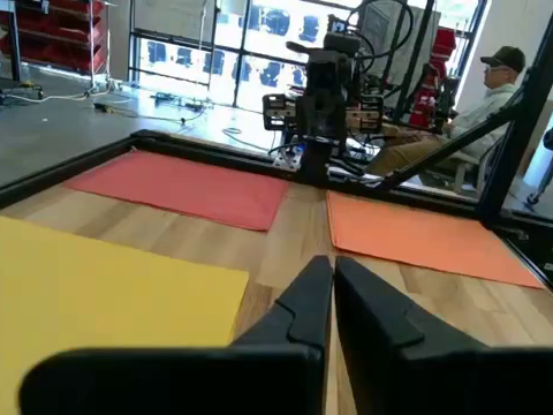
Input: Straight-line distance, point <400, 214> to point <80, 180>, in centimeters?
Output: 52.8 centimeters.
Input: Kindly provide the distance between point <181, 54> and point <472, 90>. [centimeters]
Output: 304.6 centimeters.
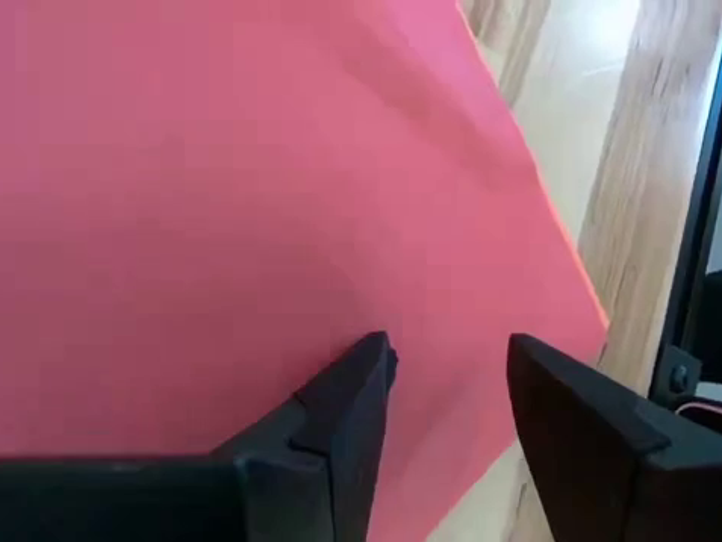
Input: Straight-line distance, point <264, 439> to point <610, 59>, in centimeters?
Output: 17.3 centimeters.
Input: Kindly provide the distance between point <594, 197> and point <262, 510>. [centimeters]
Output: 15.8 centimeters.
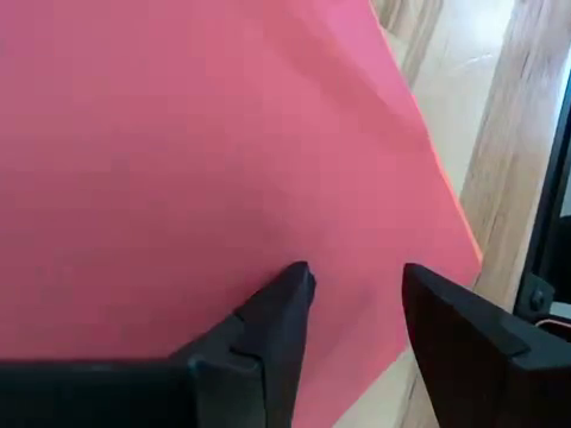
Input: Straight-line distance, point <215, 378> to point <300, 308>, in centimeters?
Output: 4.9 centimeters.
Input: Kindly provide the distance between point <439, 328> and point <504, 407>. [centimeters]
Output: 2.3 centimeters.
